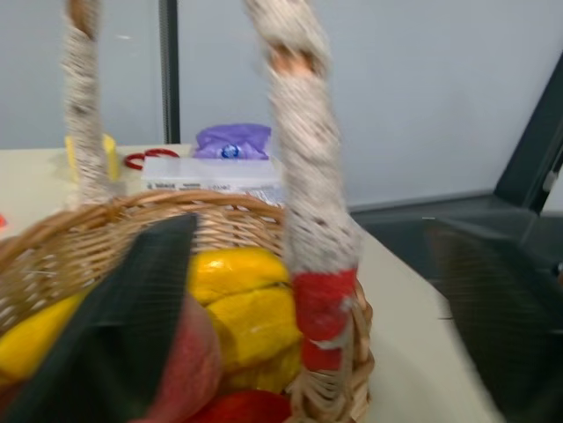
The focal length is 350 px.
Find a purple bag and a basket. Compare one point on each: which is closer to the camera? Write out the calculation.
Purple bag: pixel (243, 141), depth ~ 57.1 cm
Basket: pixel (67, 251), depth ~ 22.2 cm
Compare the depths: 22.2 < 57.1
Closer: basket
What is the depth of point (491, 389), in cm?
7.3
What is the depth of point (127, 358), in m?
0.062
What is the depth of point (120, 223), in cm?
23.8
